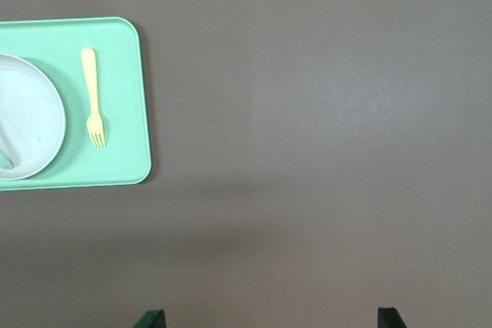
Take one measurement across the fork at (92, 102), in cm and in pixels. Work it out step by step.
Physical size ≈ 15.7 cm
Opposite edges: (86, 47), (97, 146)
Apparent size = √((97 - 86)² + (146 - 47)²) = 100 px
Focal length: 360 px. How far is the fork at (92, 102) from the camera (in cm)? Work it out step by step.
Depth = focal length · physical size / apparent size = 360 · 15.7 / 100 = 56.5 cm
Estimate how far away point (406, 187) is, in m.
0.605
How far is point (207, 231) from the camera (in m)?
0.616
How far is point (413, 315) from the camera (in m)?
0.637
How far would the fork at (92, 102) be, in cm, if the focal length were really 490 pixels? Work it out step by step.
Depth = focal length · physical size / apparent size = 490 · 15.7 / 100 = 76.9 cm
